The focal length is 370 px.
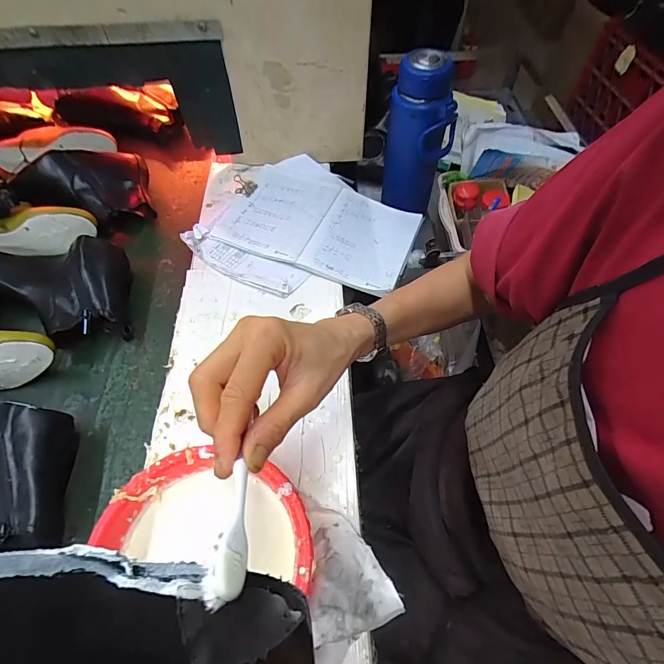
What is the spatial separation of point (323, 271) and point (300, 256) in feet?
0.144

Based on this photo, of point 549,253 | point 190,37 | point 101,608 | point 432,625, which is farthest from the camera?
point 190,37

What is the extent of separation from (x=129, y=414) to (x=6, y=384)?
178 millimetres

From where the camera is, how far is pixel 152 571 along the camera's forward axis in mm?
171

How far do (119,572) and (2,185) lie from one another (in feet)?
2.453

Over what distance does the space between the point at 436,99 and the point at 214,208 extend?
0.406m

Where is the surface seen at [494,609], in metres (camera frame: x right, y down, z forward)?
(0.163, 0.277, 0.372)

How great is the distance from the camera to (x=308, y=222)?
0.622 metres

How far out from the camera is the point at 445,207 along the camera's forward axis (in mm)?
714

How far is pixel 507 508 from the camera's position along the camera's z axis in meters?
0.285

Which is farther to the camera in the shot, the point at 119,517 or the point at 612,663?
the point at 119,517

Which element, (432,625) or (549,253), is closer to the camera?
(549,253)

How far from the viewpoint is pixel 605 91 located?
63.30 inches

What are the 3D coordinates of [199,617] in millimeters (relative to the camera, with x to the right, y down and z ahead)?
(-61, 131, 171)

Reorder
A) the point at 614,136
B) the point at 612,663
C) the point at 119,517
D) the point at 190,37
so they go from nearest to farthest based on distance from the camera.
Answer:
the point at 612,663
the point at 614,136
the point at 119,517
the point at 190,37

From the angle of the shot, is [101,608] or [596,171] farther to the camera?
[596,171]

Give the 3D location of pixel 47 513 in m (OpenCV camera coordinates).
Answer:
(-0.307, 0.196, 0.403)

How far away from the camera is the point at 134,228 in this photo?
674mm

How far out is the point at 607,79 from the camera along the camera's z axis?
1.602 metres

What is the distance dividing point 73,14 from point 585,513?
2.674 feet

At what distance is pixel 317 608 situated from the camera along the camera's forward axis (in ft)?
1.018

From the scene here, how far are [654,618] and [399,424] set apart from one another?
358 millimetres

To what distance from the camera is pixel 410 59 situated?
1.894 feet
